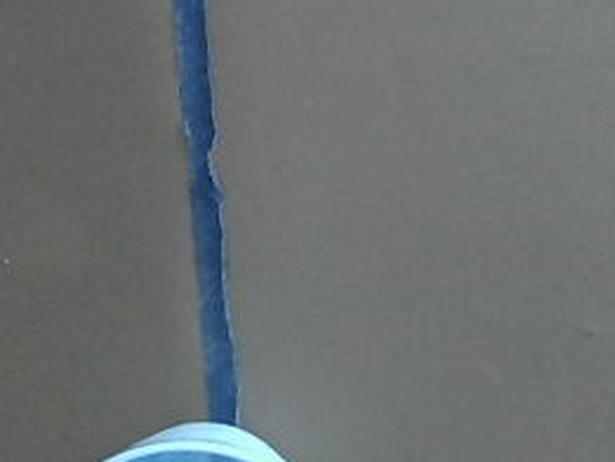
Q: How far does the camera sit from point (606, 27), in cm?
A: 33.2 cm
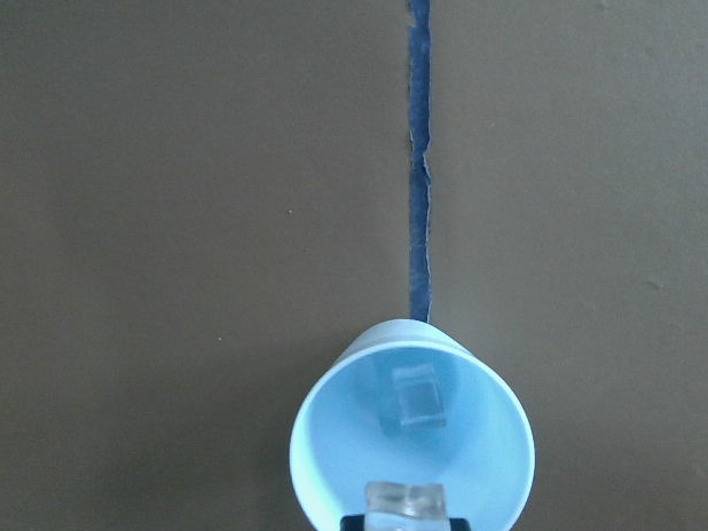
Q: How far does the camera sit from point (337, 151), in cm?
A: 24.0 cm
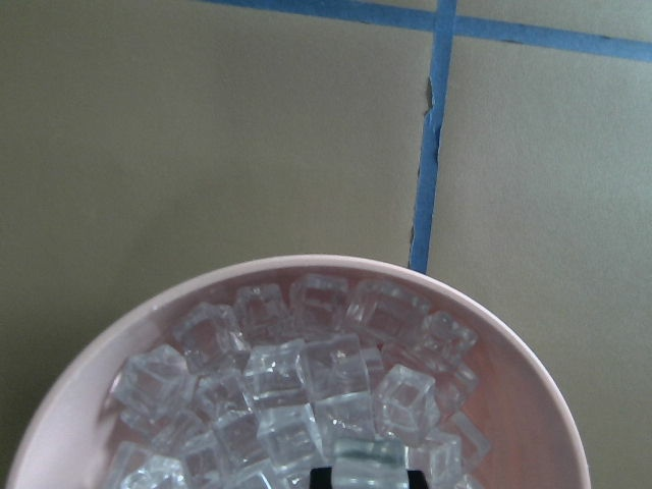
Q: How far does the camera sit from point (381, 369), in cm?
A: 19.7 cm
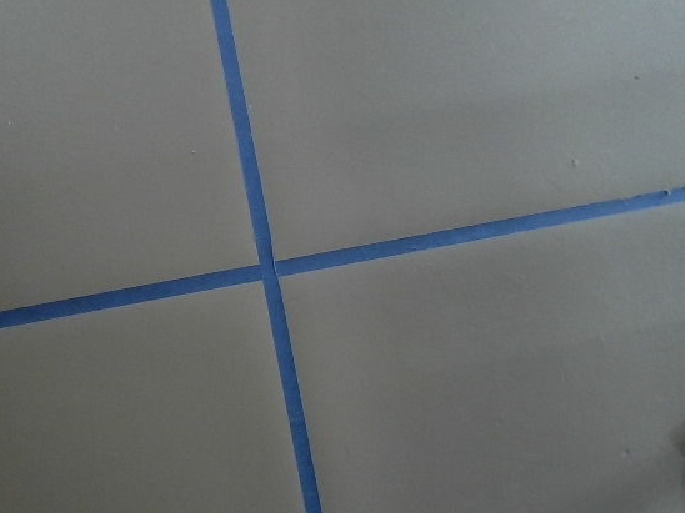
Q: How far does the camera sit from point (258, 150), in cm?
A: 35.6 cm
